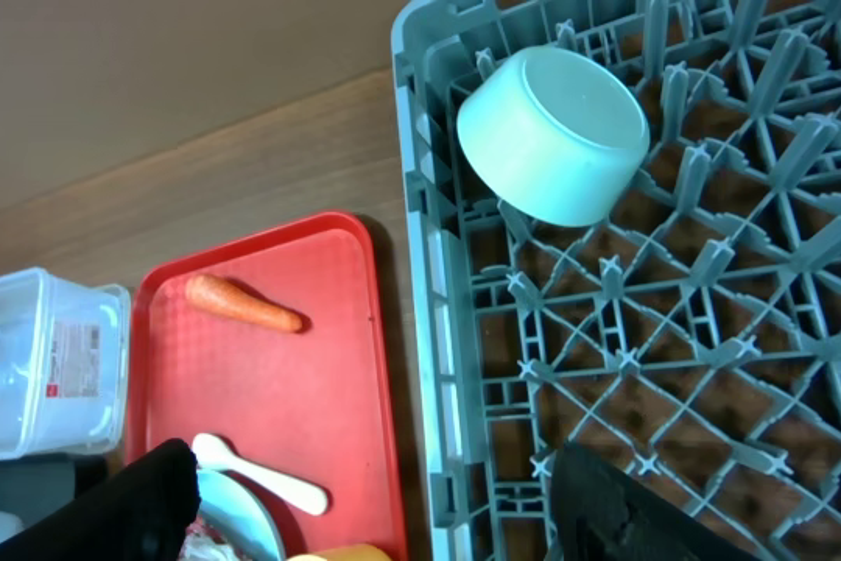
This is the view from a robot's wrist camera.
Operator: teleop check: sideways distance from claw to the carrot?
A: left by 0.150 metres
B: right by 0.150 metres
Robot: A
Operator: What planar nudge makes the fingers point straight at the white spoon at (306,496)?
A: left by 0.056 metres, down by 0.266 metres
B: left by 0.056 metres, up by 0.266 metres
C: right by 0.056 metres, up by 0.266 metres
D: right by 0.056 metres, down by 0.266 metres
Robot: A
Operator: How far ahead of your fingertips is the white spoon, counting only the way the gripper faces?
A: 0.233 metres
B: 0.112 metres
Robot: A
Operator: Is the red tray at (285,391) right of the gripper or left of it?
A: right
B: left
Robot: B
Operator: Robot self-check: advance 0.7 metres in gripper direction; still short of the red tray?
A: Yes
B: No
Robot: B
